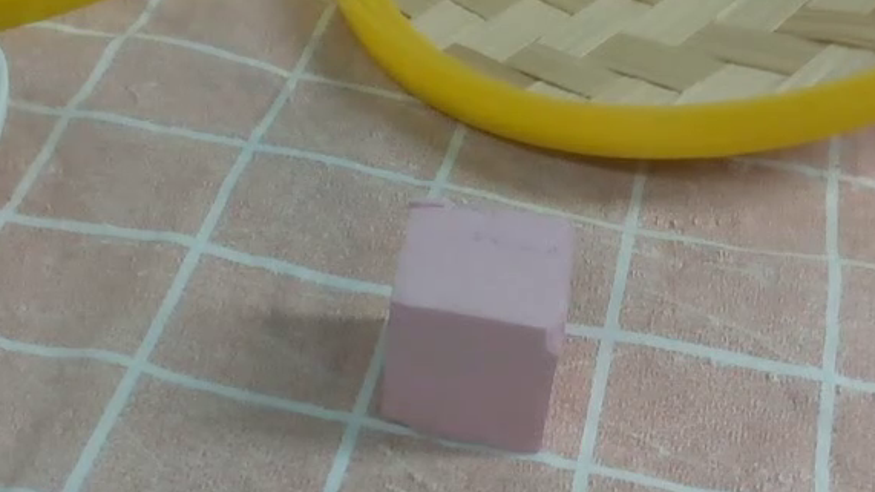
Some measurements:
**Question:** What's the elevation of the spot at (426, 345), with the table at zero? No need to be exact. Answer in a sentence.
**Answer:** It's 1 in up.

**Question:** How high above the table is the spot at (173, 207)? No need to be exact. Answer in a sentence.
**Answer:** Its height is 0 in.

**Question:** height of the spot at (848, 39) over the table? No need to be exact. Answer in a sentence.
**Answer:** Its height is 1 in.

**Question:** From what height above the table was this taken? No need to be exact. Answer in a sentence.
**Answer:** It's 8 in up.

